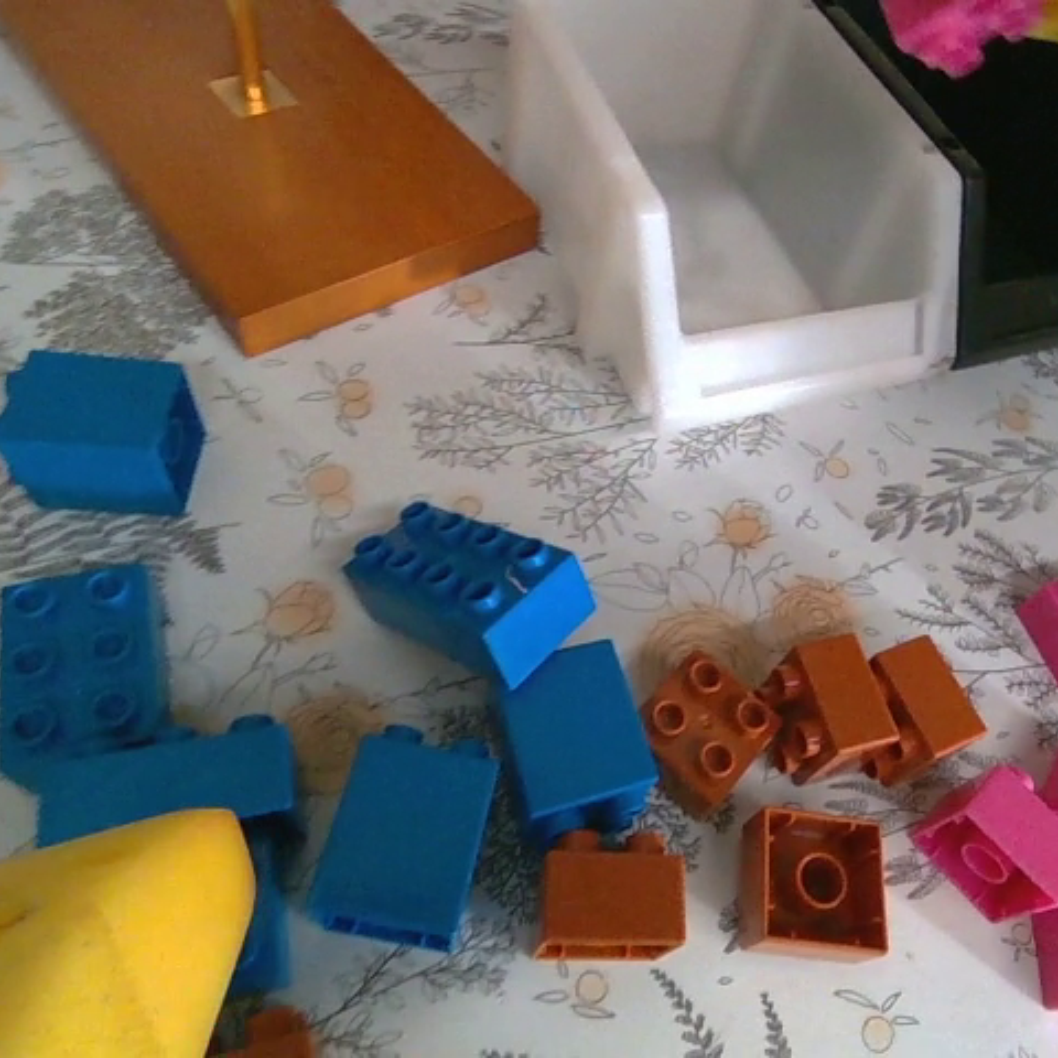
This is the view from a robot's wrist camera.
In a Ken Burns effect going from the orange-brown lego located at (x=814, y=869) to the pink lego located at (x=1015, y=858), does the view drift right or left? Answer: right
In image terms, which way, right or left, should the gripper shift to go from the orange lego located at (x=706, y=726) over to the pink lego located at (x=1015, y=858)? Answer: right
